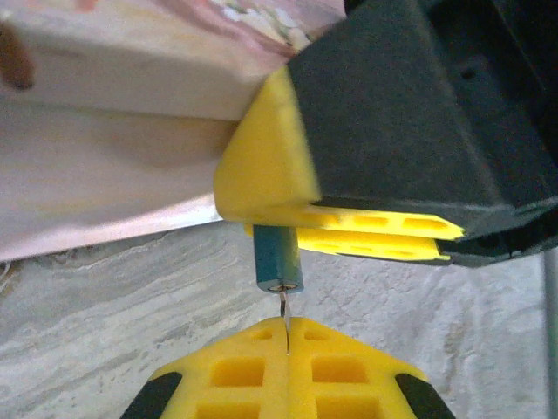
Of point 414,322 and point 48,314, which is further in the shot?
point 414,322

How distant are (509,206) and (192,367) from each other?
0.067 m

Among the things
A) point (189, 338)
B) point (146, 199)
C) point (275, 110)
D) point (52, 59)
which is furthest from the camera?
point (189, 338)

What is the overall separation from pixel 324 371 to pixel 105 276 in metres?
0.091

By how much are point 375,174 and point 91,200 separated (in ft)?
0.242

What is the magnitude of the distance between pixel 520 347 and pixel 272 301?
21.1cm

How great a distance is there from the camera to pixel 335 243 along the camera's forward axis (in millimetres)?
103

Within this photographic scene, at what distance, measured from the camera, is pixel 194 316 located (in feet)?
0.442

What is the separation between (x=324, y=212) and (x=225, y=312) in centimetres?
8.5

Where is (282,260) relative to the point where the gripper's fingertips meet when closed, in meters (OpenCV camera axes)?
(-0.002, -0.021, 0.001)

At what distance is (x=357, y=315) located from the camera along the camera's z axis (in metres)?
0.181

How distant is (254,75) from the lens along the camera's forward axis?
0.081 meters

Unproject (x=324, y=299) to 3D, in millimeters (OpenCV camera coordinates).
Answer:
(21, 46, 175)

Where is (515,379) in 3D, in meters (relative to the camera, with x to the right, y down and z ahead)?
(0.155, 0.113, 0.226)

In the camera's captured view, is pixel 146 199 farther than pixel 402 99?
Yes

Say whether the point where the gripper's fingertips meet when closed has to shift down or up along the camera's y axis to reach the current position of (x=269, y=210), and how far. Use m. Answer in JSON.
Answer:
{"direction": "up", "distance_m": 0.035}

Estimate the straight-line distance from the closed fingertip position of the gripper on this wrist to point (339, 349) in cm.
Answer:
2.3

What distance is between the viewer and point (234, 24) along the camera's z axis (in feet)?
0.292

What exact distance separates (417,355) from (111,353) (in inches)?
6.13

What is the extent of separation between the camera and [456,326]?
0.222 metres

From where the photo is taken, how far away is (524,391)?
0.224 meters

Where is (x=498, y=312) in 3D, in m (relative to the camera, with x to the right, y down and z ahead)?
(0.165, 0.078, 0.260)

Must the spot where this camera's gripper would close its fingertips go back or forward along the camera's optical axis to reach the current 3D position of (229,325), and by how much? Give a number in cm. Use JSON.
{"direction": "forward", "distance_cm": 4.8}

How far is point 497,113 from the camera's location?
0.232 feet

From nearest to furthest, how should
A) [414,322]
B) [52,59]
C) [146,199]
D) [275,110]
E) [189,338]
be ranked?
[52,59] < [275,110] < [146,199] < [189,338] < [414,322]

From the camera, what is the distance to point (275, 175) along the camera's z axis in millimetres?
78

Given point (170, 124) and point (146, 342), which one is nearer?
point (170, 124)
